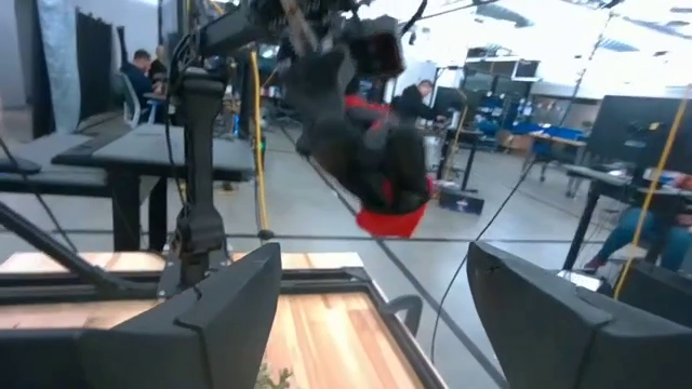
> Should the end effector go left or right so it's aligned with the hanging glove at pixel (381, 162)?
right
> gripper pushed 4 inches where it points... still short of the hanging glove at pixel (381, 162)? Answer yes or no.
Yes
